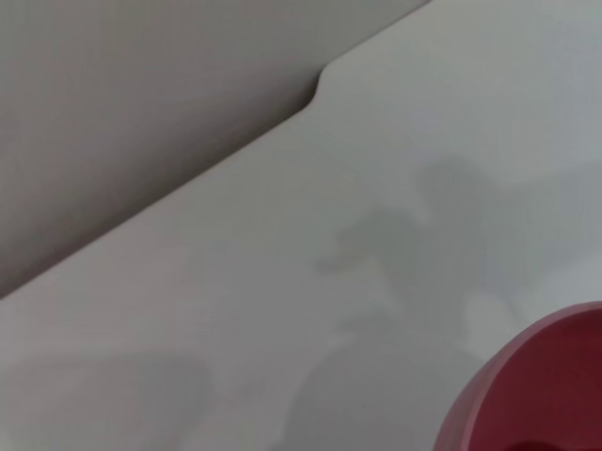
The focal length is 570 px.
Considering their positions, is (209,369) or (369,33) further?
(369,33)

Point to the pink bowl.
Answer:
(536, 396)

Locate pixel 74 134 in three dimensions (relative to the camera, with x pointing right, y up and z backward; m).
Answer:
(-0.119, 0.051, -0.314)

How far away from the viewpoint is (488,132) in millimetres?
440

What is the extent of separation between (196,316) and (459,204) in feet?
0.637

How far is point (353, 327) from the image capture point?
33.0cm

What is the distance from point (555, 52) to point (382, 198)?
9.82 inches

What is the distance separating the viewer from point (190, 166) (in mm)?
412

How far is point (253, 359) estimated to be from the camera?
0.311 metres

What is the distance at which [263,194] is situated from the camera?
380mm

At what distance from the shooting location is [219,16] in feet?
1.122

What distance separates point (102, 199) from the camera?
0.363 metres

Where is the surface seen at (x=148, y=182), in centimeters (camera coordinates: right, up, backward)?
(-9.9, 3.1, -38.8)

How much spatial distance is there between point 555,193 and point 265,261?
0.709 feet

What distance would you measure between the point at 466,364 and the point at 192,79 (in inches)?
9.27

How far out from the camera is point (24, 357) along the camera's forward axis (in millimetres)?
299

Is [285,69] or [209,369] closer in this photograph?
[209,369]
